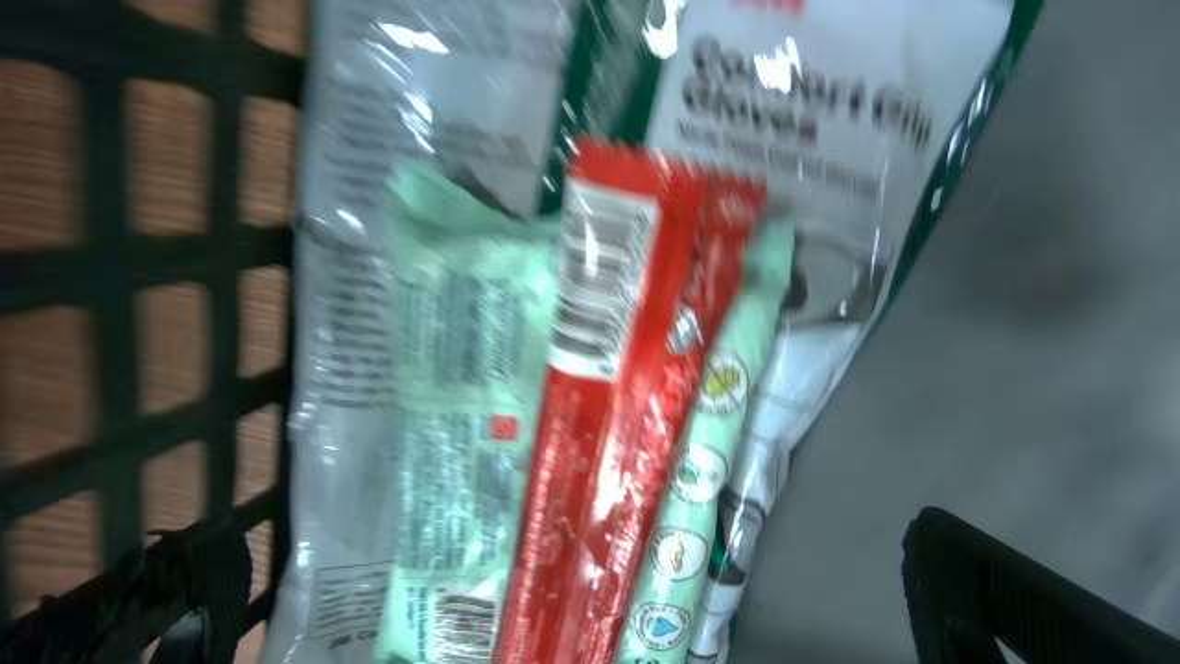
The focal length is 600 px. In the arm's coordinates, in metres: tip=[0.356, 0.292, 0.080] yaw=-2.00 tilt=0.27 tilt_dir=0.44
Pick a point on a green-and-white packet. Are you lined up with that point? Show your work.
Green-and-white packet: pixel (670, 587)
Where the gripper would land: (607, 485)
Error right in the image ~ 0.012 m
Error up in the image ~ -0.026 m
Image right, in the arm's axes = (cos(yaw), sin(yaw)) = (cos(-2.00), sin(-2.00)) = (-0.416, -0.909)
Image up, in the arm's axes = (-sin(yaw), cos(yaw)) = (0.909, -0.416)
Move = error right * image right + error up * image up = 0.012 * (-0.416, -0.909) + (-0.026) * (0.909, -0.416) = (-0.029, 0.000) m
Goal = tip + move = (0.356, 0.292) + (-0.029, 0.000) = (0.327, 0.292) m
Length of the move = sqrt((-0.029)**2 + 0.000**2) = 0.029 m
Lined up (within 0.02 m)? 0.029 >= 0.02, so no
